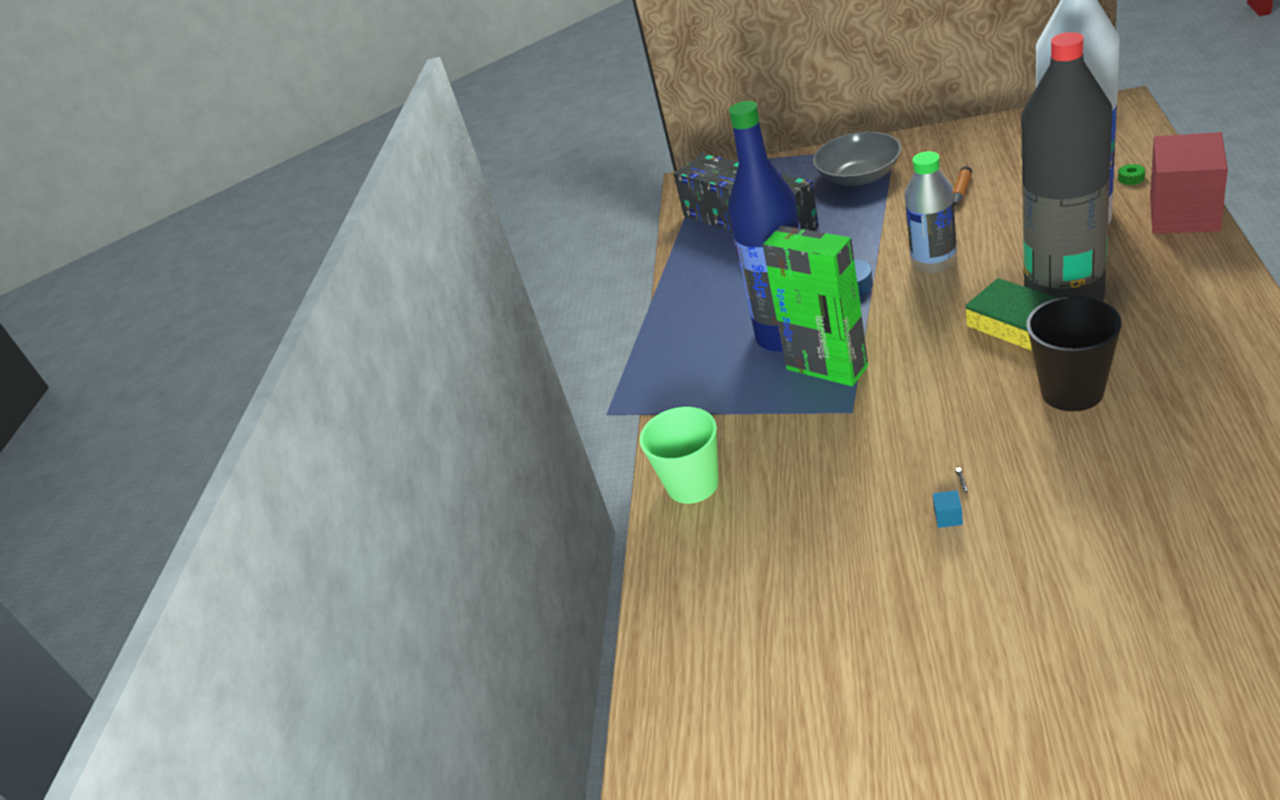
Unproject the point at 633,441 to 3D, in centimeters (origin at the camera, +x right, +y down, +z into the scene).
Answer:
(-1.5, 9.5, 249.6)

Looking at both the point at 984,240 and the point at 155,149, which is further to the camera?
the point at 155,149

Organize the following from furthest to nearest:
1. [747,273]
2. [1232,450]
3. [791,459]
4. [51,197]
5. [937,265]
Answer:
[51,197] > [937,265] > [747,273] > [791,459] > [1232,450]

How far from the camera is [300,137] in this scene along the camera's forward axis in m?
4.25

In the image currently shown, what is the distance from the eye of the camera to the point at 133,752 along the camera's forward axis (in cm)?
78.7

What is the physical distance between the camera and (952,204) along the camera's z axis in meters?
1.31

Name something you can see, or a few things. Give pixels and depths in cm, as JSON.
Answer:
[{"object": "sponge", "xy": [1005, 311], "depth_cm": 121.6}, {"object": "cup", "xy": [1073, 368], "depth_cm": 107.1}]

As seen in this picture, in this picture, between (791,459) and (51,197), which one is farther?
(51,197)

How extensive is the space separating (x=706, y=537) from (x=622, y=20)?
3843mm

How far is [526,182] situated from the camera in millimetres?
3617

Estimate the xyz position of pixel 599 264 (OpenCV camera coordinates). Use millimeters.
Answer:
(-116, -389, 3116)

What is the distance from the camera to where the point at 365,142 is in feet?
13.78

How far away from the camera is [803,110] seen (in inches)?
72.94

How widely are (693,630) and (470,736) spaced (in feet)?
1.65

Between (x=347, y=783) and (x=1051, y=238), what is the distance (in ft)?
3.04

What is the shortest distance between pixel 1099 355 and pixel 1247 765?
0.40 m

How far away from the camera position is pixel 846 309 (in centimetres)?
116.7

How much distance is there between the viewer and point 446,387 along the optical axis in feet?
4.83
